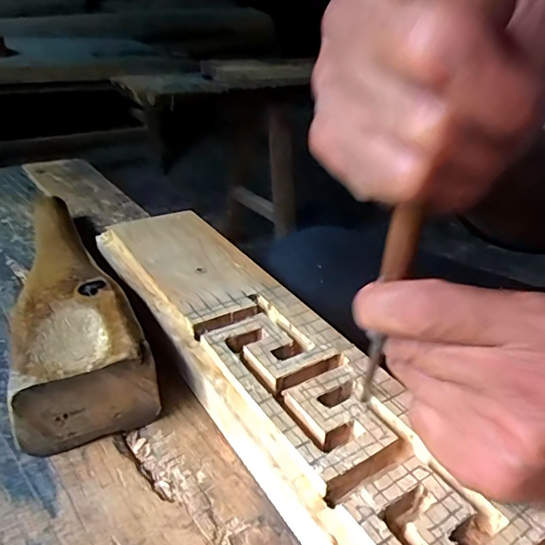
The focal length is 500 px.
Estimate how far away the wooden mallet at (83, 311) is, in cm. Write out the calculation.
Edge pixels: (43, 195), (91, 441)
True size ≈ 16.8 cm
Size in pixels = √((91 − 43)² + (441 − 195)²) = 251 px
Distance = focal length × true size / size in pixels = 500 × 16.8 / 251 = 33.5 cm
